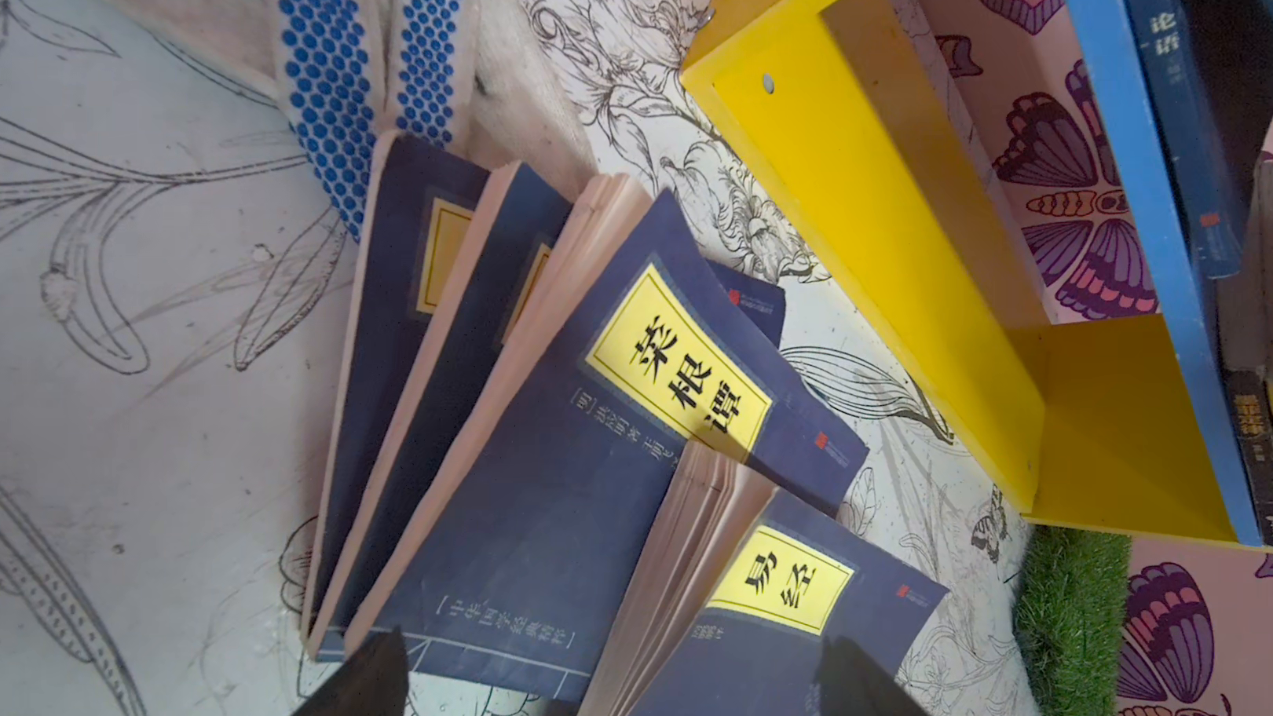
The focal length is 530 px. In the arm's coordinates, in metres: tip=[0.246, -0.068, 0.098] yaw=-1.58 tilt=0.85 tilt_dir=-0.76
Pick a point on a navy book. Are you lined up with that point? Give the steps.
Navy book: at (522, 210)
Spot straight below the gripper: (467, 595)
Gap right in the picture ≈ 0.008 m
Gap up in the picture ≈ 0.096 m
Picture right, in the arm's axes = (cos(yaw), sin(yaw)) = (cos(-1.58), sin(-1.58)) = (-0.009, -1.000)
Picture up, in the arm's axes = (-sin(yaw), cos(yaw)) = (1.000, -0.009)
Move = gap right · picture right + gap up · picture up = 0.008 · (-0.009, -1.000) + 0.096 · (1.000, -0.009) = (0.096, -0.009) m
New position = tip + move = (0.246, -0.068) + (0.096, -0.009) = (0.342, -0.077) m
Length of the move = √(0.096² + (-0.009)²) = 0.096 m
Lined up (within 0.02 m)? 0.096 ≥ 0.02, so no
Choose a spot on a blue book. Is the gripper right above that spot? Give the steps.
Blue book: at (428, 184)
Spot straight below the gripper: (467, 595)
Gap right in the picture ≈ -0.013 m
Gap up in the picture ≈ 0.103 m
Picture right, in the arm's axes = (cos(yaw), sin(yaw)) = (cos(-1.58), sin(-1.58)) = (-0.009, -1.000)
Picture up, in the arm's axes = (-sin(yaw), cos(yaw)) = (1.000, -0.009)
Move = gap right · picture right + gap up · picture up = -0.013 · (-0.009, -1.000) + 0.103 · (1.000, -0.009) = (0.103, 0.012) m
New position = tip + move = (0.246, -0.068) + (0.103, 0.012) = (0.349, -0.056) m
Length of the move = √(0.103² + 0.012²) = 0.104 m
Lined up (within 0.02 m)? 0.104 ≥ 0.02, so no
